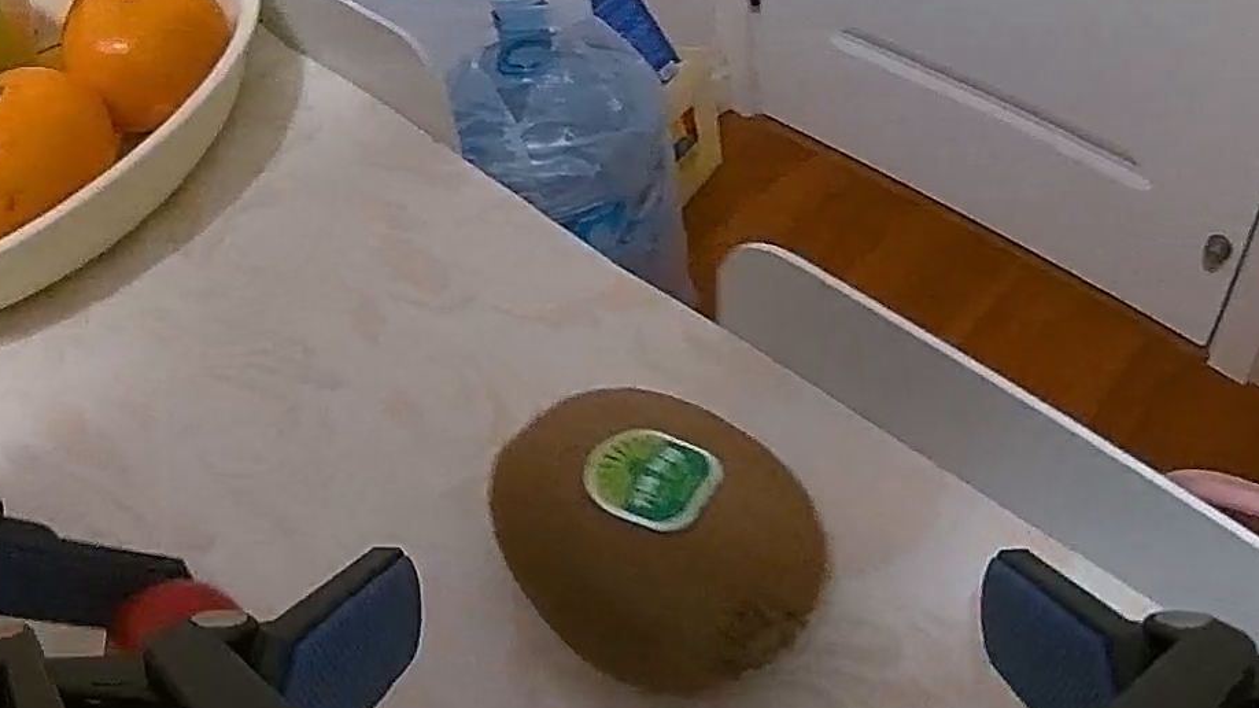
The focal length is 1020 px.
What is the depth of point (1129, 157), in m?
1.113
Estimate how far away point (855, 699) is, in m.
0.169
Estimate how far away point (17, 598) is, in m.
0.147
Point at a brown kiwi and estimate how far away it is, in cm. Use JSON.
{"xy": [656, 535], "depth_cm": 15.6}
